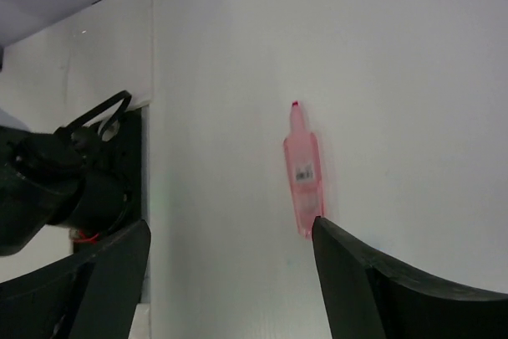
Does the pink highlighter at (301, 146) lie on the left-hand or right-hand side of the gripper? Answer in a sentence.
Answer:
To reach the pink highlighter at (301, 146), the hand has to go right.
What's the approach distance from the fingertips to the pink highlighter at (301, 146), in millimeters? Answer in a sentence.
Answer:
Depth-wise, along the approach, the pink highlighter at (301, 146) lies in front of the fingers by 113 millimeters.
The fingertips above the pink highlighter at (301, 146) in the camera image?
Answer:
No.
